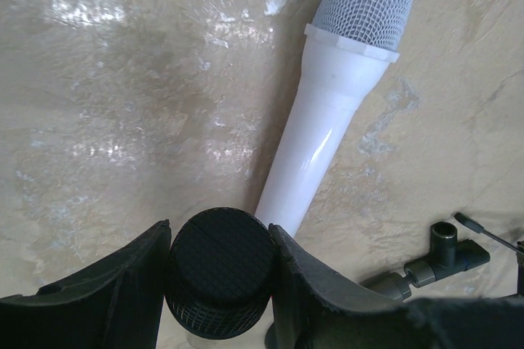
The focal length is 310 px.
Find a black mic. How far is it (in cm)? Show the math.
Pixel: (218, 279)
Endpoints: (167, 259), (274, 287)
Span in pixels = sqrt((274 - 167)^2 + (287 - 259)^2) = 111 px
Actual span: about 3.6 cm
Distance = focal length * actual span / span in pixels = 310 * 3.6 / 111 = 10.1 cm
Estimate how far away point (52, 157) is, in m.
0.187
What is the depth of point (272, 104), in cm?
20.0
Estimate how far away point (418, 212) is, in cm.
28.5
